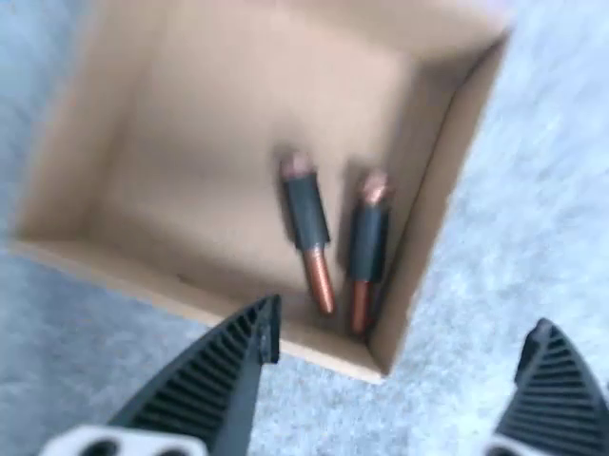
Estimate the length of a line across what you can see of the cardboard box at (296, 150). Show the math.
Real span ≈ 16.3 cm
Edges: (72, 74), (446, 202)
Span in pixels = sqrt((446 - 72)^2 + (202 - 74)^2) = 395 px
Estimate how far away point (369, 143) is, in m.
0.226
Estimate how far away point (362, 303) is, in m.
0.213
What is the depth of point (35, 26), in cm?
22.2
